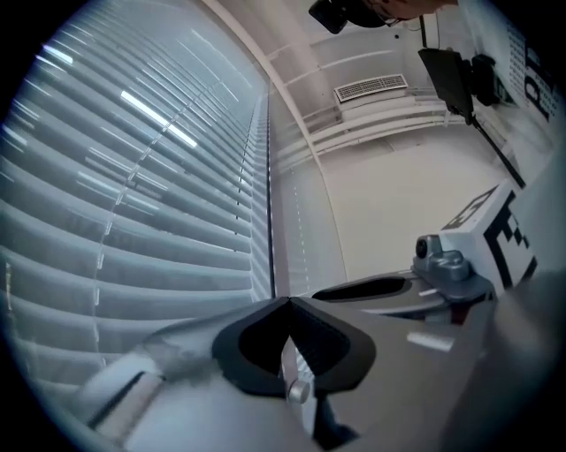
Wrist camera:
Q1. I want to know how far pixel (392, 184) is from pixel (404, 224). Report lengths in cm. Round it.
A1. 51 cm

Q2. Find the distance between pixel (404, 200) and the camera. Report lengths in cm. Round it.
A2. 119 cm

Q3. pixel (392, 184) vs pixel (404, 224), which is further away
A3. pixel (392, 184)

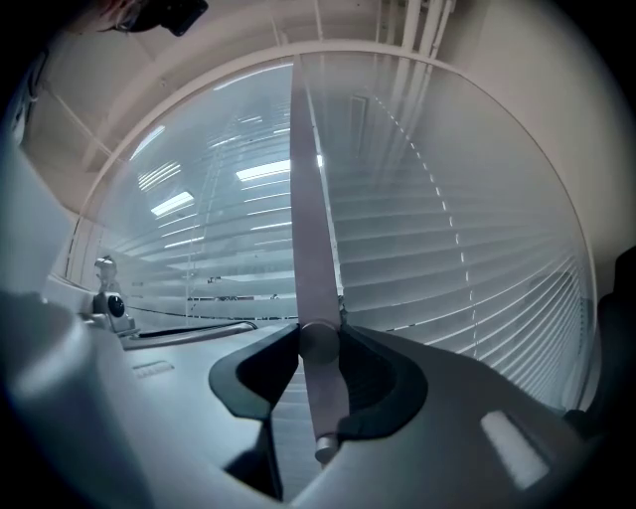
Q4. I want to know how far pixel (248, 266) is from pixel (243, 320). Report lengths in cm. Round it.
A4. 6 cm

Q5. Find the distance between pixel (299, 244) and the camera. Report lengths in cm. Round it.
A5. 12 cm

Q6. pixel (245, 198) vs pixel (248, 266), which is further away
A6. pixel (245, 198)

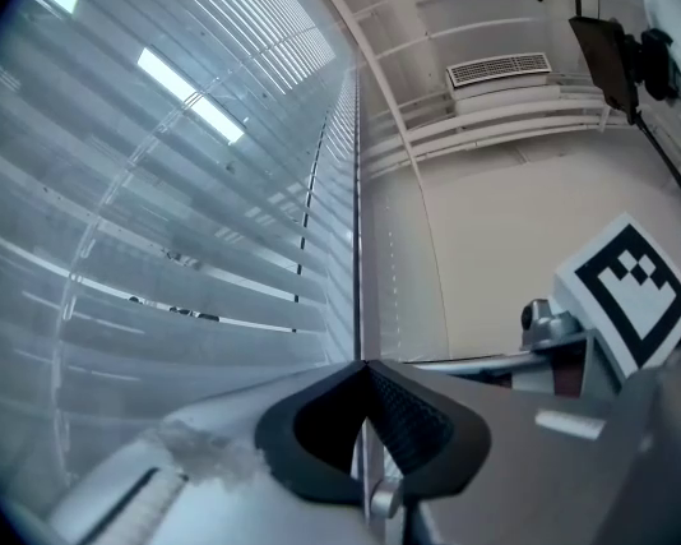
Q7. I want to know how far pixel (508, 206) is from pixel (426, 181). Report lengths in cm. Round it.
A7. 79 cm

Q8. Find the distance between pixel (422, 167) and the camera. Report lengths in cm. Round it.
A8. 172 cm

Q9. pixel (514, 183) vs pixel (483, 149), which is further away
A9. pixel (483, 149)

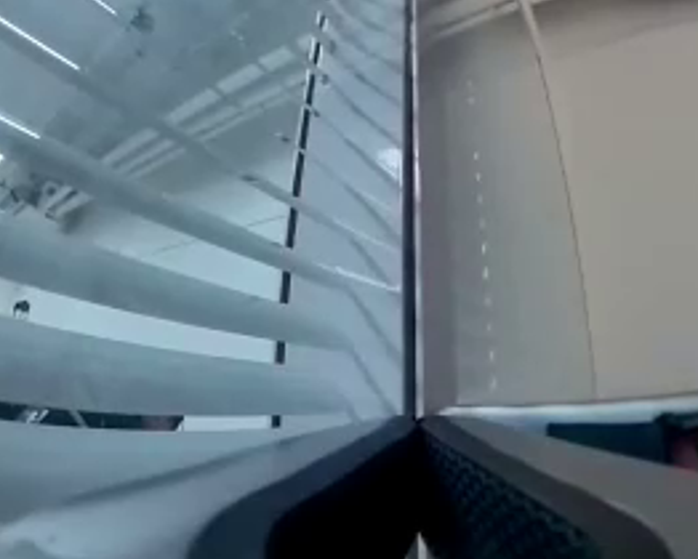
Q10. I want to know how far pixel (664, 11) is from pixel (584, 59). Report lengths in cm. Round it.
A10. 49 cm

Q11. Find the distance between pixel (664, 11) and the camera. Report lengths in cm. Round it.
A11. 121 cm

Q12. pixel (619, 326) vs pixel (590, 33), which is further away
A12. pixel (590, 33)

